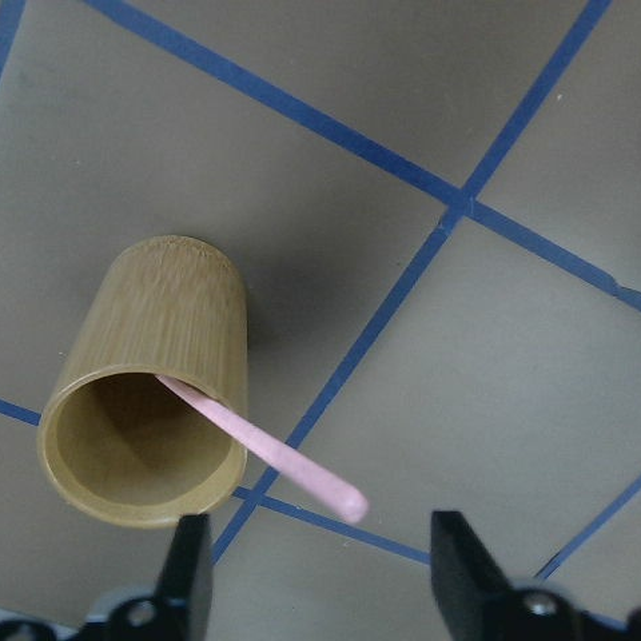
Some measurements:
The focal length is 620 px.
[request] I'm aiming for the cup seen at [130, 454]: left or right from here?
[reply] left
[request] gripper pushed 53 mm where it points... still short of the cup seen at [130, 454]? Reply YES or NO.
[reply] YES
